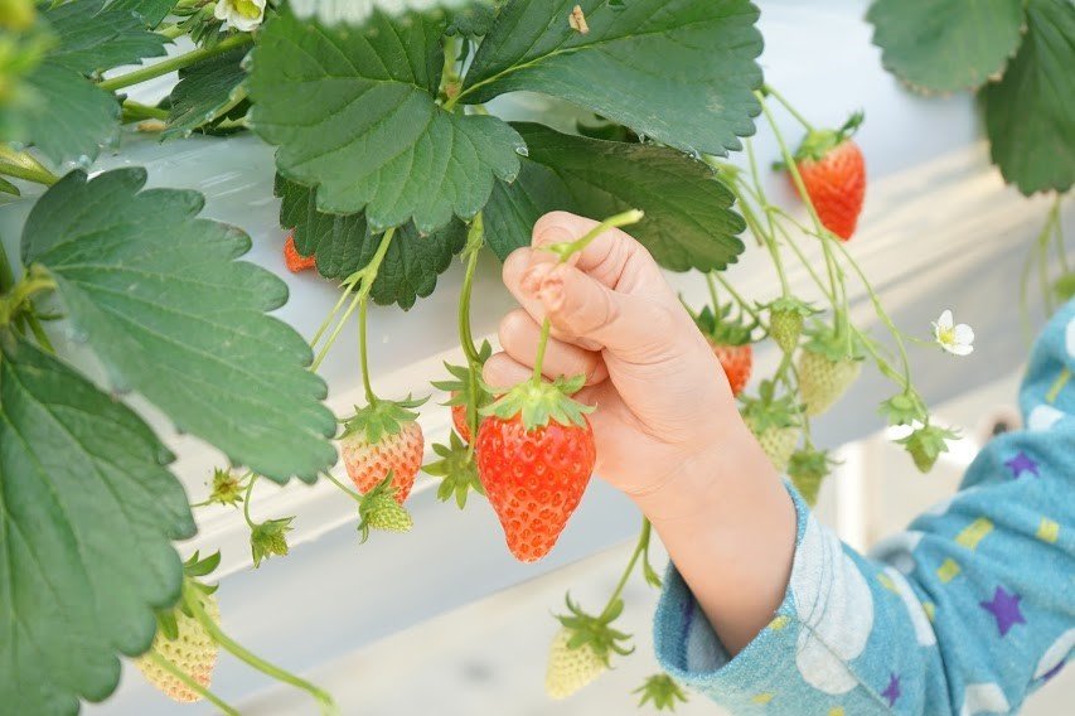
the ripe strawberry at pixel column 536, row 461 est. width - 29 mm
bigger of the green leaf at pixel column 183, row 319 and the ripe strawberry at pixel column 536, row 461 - the green leaf
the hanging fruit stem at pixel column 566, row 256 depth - 429 mm
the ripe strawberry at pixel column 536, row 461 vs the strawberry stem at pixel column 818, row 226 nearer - the ripe strawberry
